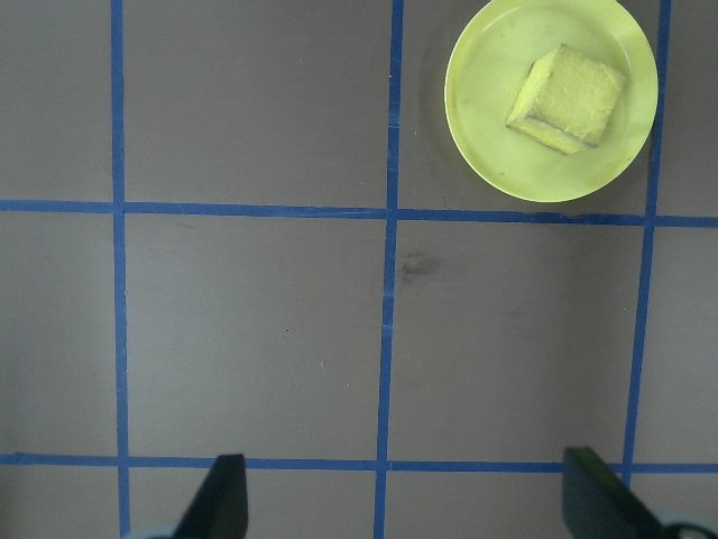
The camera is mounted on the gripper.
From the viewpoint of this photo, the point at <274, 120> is 18.0 in away.
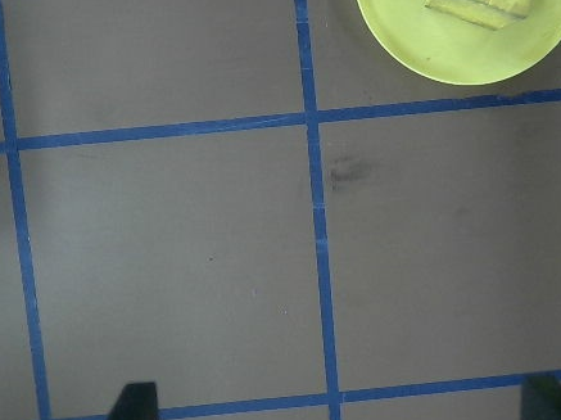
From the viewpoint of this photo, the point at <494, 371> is 20.4 in away.
